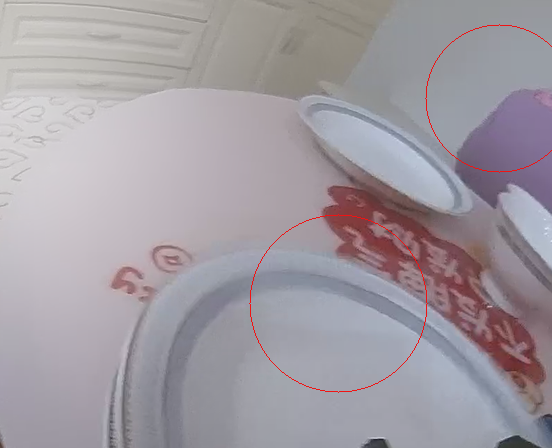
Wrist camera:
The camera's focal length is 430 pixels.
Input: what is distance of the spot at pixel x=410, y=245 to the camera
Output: roughly 13.6 inches
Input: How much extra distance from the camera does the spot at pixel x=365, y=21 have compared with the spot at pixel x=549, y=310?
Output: roughly 61.0 inches
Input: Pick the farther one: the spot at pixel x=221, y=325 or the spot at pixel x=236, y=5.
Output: the spot at pixel x=236, y=5
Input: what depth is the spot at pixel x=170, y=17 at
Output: roughly 60.6 inches
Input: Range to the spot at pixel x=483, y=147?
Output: roughly 29.5 inches
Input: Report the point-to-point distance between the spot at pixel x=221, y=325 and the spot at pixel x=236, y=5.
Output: roughly 68.9 inches
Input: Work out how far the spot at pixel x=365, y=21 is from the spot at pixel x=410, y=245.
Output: roughly 73.4 inches
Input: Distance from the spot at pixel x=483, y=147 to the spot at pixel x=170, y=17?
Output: roughly 50.8 inches
